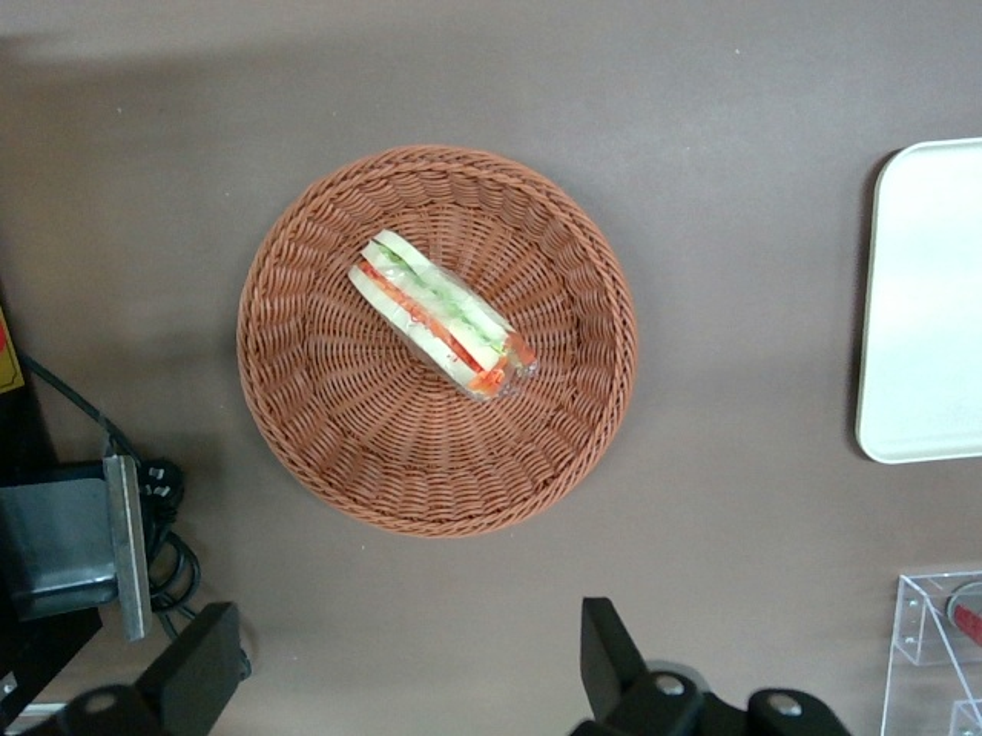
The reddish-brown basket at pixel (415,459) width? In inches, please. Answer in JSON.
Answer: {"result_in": 11.3}
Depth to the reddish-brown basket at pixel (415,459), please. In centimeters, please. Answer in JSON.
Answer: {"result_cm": 49.4}
